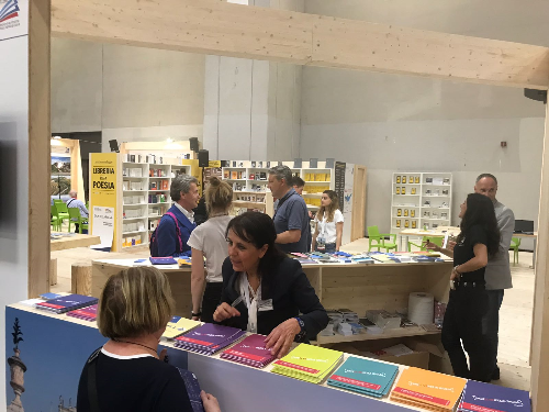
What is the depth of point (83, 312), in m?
2.082
